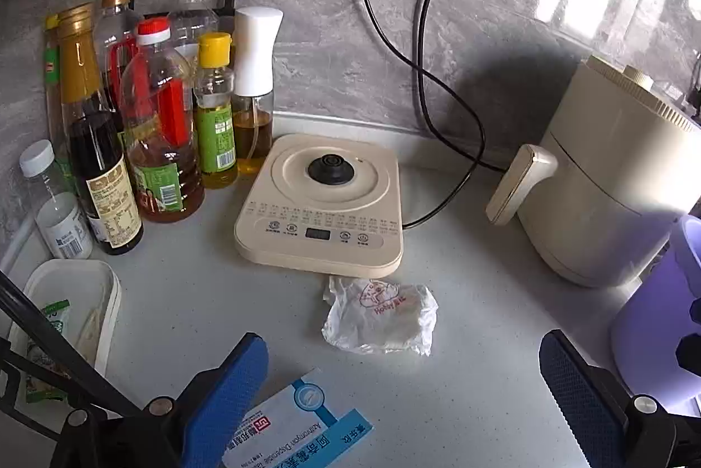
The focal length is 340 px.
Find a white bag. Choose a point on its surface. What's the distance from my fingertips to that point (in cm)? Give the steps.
Where the fingertips would meet: at (400, 329), depth ≈ 13.1 cm
White bag: at (373, 315), depth ≈ 29.9 cm
Forward = object depth − fingertip depth = 29.9 − 13.1 = 16.8 cm
Right of the fingertips ≈ -2.5 cm
Down from the fingertips ≈ 3.3 cm
Straight-line distance = √(forward² + right² + down²) = √(16.8² + (-2.5)² + 3.3²) = 17.3 cm
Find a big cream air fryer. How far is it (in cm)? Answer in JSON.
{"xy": [620, 162], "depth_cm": 30.0}
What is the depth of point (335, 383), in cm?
23.5
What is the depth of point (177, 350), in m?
0.233
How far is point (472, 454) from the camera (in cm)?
23.6
